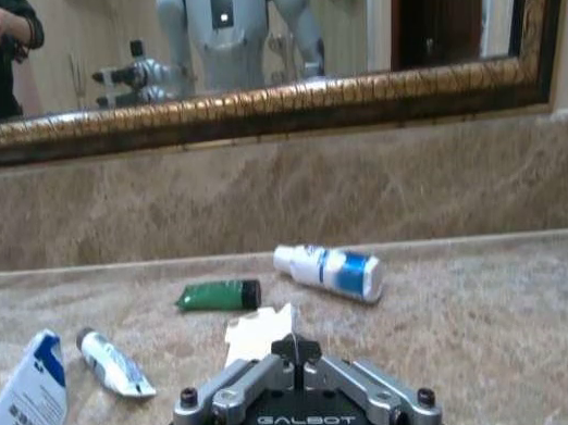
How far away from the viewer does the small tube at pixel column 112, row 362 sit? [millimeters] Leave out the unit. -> 317
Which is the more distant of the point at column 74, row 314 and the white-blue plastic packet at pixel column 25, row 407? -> point at column 74, row 314
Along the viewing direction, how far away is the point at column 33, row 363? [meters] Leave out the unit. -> 0.284
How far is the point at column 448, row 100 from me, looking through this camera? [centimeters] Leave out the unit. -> 45.5
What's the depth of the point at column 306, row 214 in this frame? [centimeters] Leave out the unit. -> 50.2
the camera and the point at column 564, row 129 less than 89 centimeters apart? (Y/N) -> Y
